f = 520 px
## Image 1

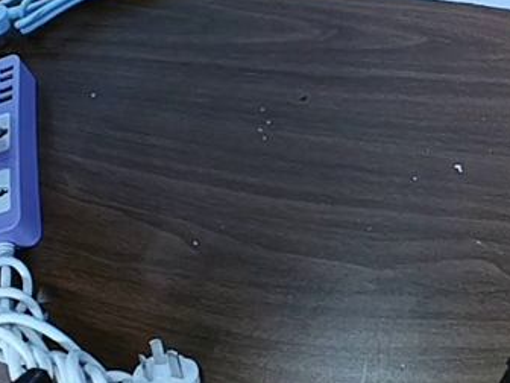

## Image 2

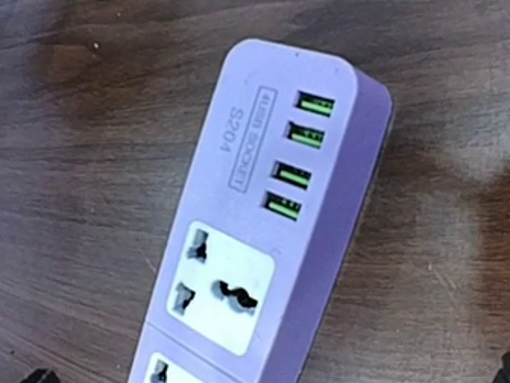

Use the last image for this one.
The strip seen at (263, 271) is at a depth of 0.152 m.
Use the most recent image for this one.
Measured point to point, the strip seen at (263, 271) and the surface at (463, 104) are 0.081 m apart.
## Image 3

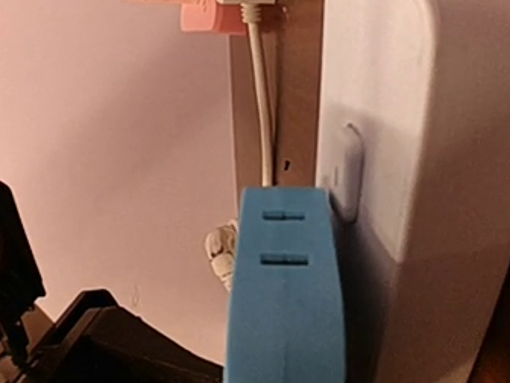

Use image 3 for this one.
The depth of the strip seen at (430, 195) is 0.071 m.
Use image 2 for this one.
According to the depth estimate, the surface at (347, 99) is 0.140 m from the camera.
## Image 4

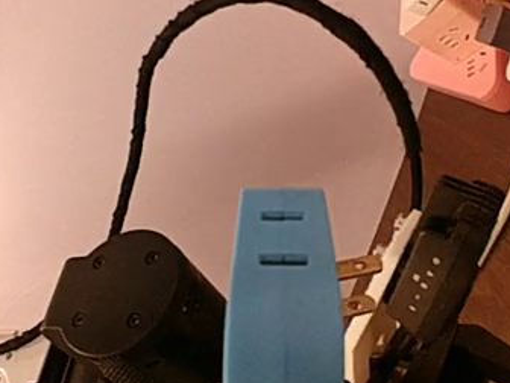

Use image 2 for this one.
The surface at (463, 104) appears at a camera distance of 0.152 m.
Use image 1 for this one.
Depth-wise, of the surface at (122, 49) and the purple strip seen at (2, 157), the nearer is the purple strip seen at (2, 157).
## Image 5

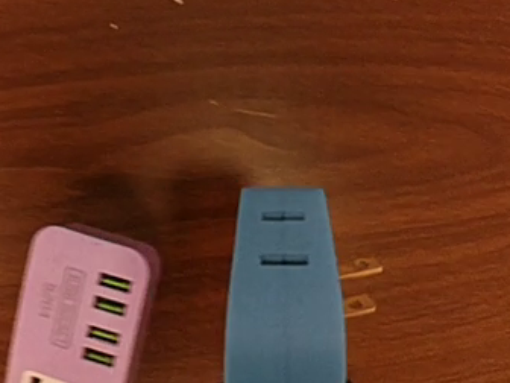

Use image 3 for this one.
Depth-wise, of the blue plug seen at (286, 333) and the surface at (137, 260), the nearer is the blue plug seen at (286, 333).
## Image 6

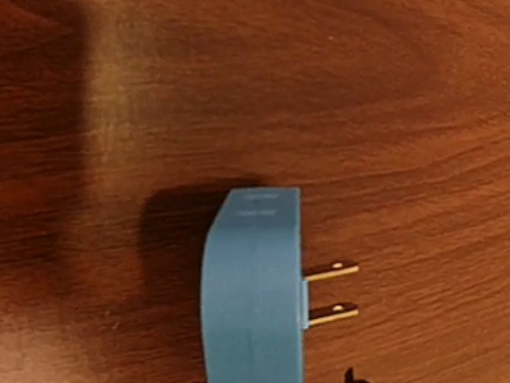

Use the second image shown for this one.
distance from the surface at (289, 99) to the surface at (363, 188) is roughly 0.039 m
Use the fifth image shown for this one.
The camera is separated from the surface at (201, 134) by 0.227 m.
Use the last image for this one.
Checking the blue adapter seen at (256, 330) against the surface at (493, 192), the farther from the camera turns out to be the surface at (493, 192).
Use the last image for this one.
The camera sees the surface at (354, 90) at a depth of 0.140 m.
